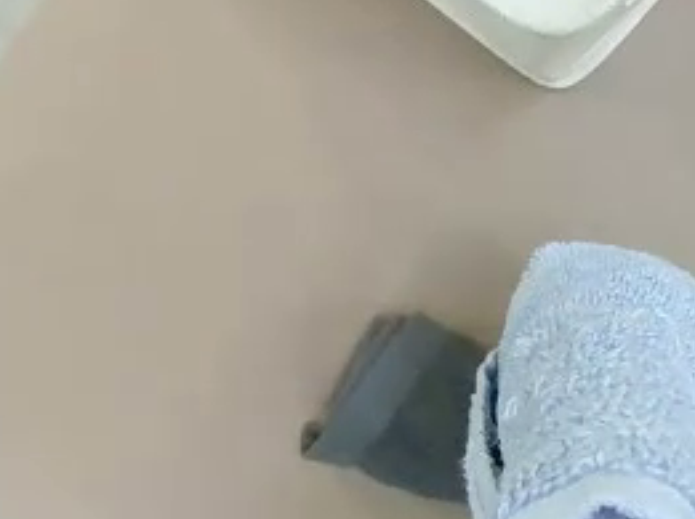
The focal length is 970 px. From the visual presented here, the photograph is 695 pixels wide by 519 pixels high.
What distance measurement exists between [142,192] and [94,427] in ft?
0.469

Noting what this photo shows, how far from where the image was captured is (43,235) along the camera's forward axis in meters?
0.564

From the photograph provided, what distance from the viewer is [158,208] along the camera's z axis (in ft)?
1.799

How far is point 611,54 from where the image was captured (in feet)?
1.616

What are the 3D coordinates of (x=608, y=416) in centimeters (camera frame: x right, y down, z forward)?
(3.1, 1.9, 11.1)

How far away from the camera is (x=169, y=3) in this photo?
53.8 cm

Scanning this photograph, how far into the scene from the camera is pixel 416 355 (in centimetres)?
45.6

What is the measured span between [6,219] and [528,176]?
312mm

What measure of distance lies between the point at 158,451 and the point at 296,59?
0.785 feet

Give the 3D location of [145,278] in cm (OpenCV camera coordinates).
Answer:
(-11.8, 1.1, 55.3)

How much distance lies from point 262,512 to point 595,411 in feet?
1.518

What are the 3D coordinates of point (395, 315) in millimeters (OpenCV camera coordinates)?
(26, 30, 526)

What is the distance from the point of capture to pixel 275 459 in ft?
1.790

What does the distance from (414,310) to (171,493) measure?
0.184 m

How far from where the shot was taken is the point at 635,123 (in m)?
0.493

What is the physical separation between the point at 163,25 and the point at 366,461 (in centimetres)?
26.9

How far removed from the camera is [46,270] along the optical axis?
1.854 ft

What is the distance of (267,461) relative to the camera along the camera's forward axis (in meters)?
0.547
